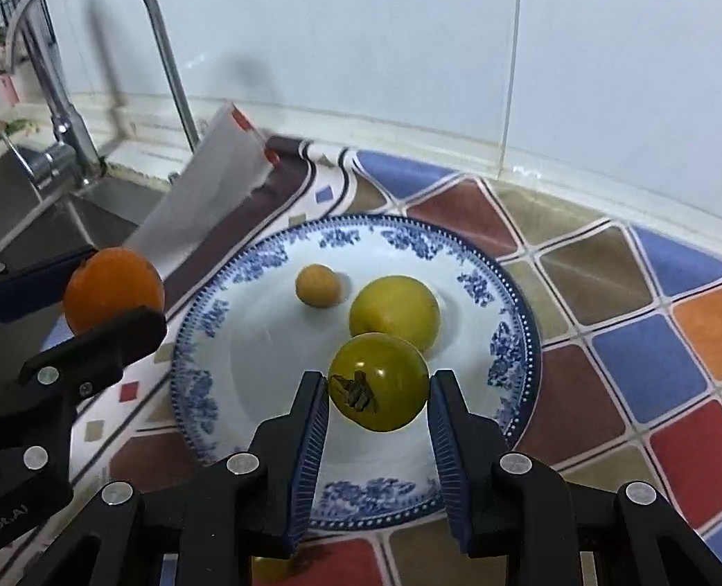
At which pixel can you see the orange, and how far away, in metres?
(113, 290), 0.133 metres

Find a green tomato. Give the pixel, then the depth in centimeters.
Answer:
(380, 391), 11.9 centimeters

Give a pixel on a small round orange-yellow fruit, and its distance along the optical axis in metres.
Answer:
(318, 285), 0.270 metres

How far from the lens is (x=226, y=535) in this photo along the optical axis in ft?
0.186

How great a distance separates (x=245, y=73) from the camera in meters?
0.353

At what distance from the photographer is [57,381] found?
0.315 ft

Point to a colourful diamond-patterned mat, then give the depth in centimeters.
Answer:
(718,380), 20.8 centimeters

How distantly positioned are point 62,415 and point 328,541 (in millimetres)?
143

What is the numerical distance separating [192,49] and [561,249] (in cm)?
39.1

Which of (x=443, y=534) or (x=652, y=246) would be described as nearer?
(x=443, y=534)

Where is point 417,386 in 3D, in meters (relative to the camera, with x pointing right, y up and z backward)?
(0.016, -0.027, -0.122)

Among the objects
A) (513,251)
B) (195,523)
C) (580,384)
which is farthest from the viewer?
(513,251)

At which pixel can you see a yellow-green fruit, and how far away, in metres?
(394, 313), 0.222 metres

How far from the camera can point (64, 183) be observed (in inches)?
19.02

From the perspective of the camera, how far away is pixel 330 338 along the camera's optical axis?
0.263 metres

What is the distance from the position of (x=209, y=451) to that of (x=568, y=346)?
0.219 m

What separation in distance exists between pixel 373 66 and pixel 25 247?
1.509 ft

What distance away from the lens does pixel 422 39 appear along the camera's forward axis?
0.840 feet

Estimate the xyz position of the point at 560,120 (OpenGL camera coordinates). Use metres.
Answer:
(0.135, 0.115, -0.249)

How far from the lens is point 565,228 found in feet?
0.888

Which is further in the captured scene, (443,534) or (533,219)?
(533,219)

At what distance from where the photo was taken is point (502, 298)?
258 millimetres
